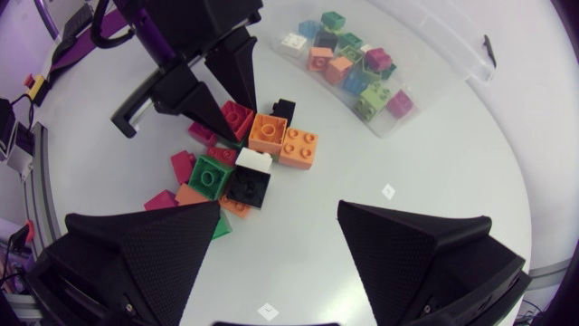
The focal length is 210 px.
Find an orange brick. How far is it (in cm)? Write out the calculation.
Position in the image: (300, 141)
Endpoints: (294, 166), (303, 131)
Span in the image = √((303 − 294)² + (166 − 131)²) = 36 px
True span ≈ 3.4 cm
Distance from the camera = focal length × true span ÷ span in the image = 210 × 3.4 ÷ 36 = 19.8 cm
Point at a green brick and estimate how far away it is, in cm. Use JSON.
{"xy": [332, 19], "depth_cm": 17.7}
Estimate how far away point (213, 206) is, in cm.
9.3
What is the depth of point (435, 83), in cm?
13.6
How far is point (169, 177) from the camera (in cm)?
21.3
